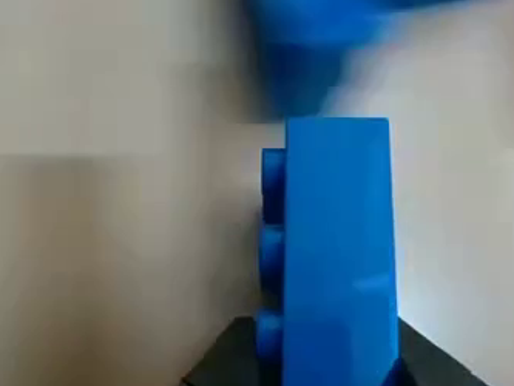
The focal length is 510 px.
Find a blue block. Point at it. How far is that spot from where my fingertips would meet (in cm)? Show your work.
Where the fingertips would meet: pixel (300, 343), depth ≈ 10.9 cm
Blue block: pixel (338, 314), depth ≈ 8.6 cm
Forward = object depth − fingertip depth = 8.6 − 10.9 = -2.3 cm
Right of the fingertips ≈ 0.4 cm
Down from the fingertips ≈ -0.9 cm
Distance = √(forward² + right² + down²) = √((-2.3)² + 0.4² + (-0.9)²) = 2.5 cm
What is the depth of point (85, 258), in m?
0.116
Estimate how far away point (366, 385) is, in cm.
8.1
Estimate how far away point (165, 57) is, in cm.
13.0
